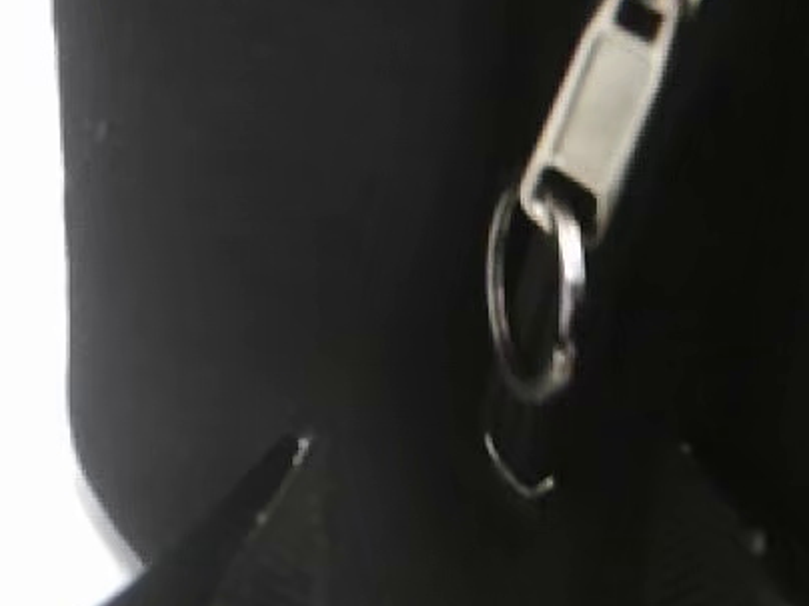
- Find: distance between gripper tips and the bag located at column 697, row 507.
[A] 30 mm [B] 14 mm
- [A]
